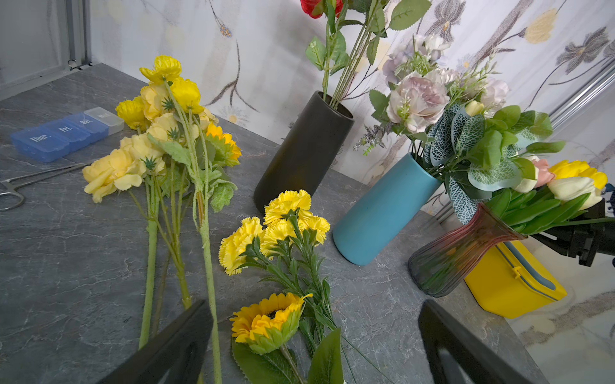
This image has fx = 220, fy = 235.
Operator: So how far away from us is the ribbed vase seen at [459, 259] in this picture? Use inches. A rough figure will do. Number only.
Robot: 17
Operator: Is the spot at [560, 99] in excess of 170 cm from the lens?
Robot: Nope
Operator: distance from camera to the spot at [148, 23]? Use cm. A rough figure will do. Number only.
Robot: 43
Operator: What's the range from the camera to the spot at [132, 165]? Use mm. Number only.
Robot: 259
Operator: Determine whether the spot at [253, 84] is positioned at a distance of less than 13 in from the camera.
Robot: Nope
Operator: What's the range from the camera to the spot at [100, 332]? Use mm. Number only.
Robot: 186
